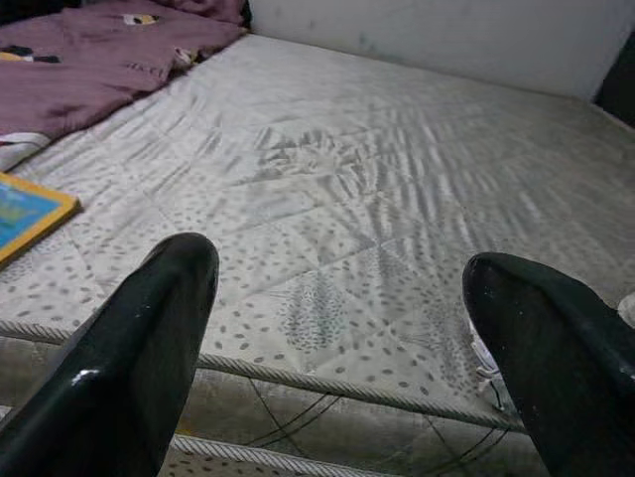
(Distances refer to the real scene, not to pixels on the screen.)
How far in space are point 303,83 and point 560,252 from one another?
710mm

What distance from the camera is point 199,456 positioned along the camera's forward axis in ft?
1.115

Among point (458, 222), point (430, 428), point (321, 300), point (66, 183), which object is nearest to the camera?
point (430, 428)

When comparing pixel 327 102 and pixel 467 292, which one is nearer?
pixel 467 292

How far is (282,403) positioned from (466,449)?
6.15 inches

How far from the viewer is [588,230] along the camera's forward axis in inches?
25.24

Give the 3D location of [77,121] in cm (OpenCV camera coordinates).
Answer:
(-37.9, -18.3, 62.3)

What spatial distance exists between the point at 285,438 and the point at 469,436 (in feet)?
0.497

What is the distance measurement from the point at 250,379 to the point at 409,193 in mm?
403

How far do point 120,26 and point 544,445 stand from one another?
1.276m

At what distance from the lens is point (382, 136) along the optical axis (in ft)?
2.642

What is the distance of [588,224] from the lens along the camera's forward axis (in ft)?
2.170

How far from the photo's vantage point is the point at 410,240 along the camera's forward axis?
0.521 metres

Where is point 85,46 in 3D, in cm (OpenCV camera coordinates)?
(-52.2, -42.9, 88.6)

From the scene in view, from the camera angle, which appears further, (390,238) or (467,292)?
(390,238)

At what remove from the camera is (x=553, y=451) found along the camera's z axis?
0.069 m

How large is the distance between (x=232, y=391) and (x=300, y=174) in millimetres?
373

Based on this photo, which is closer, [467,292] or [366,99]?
[467,292]

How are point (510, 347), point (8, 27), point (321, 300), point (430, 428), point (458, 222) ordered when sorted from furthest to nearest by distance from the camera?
1. point (8, 27)
2. point (458, 222)
3. point (321, 300)
4. point (430, 428)
5. point (510, 347)

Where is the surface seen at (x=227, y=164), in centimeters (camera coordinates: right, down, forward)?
(-14.2, -11.3, 61.3)

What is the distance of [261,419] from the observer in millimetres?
326

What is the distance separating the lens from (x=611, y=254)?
1.932ft

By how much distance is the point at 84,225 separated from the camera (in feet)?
1.477
